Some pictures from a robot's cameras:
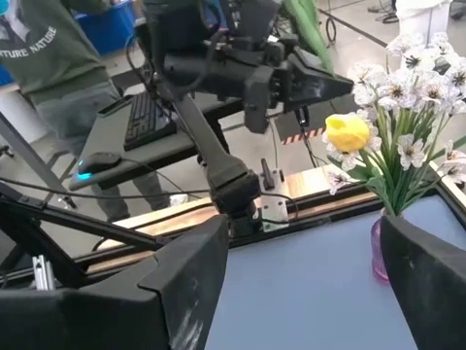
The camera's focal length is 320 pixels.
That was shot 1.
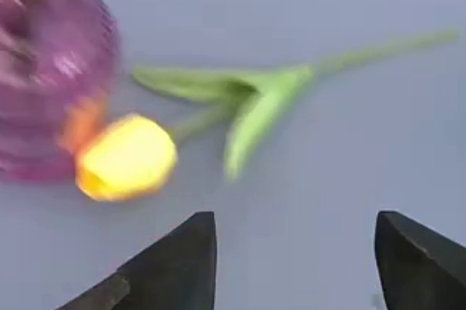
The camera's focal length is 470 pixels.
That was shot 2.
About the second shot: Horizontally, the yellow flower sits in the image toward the left.
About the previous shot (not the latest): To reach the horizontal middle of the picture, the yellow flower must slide left.
